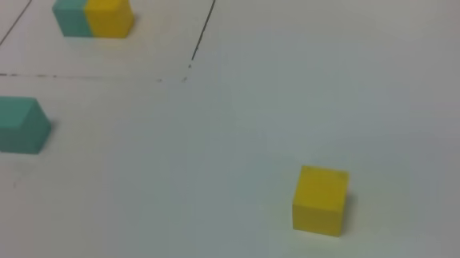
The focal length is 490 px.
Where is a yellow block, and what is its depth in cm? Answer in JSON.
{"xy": [320, 200], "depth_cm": 38.8}
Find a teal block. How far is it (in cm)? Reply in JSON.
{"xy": [23, 125], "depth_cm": 46.3}
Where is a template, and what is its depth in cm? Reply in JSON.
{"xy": [93, 17], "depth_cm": 57.9}
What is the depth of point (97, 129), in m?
0.502
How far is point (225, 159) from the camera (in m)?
0.468
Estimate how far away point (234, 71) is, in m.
0.549
